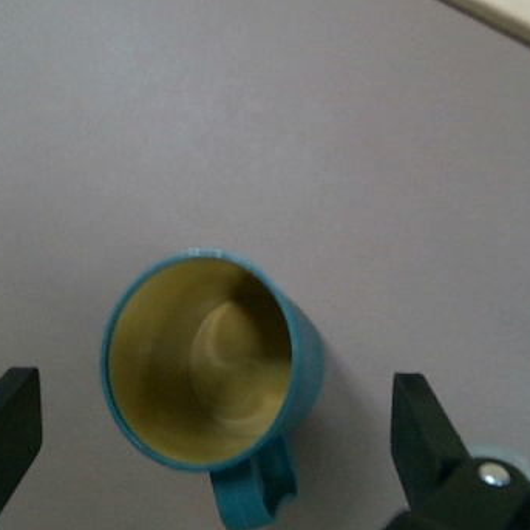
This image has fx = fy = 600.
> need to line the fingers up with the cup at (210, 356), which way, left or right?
left
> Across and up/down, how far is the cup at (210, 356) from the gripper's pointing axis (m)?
left by 0.014, then down by 0.049
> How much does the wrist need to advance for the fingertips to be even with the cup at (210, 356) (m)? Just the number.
0.159
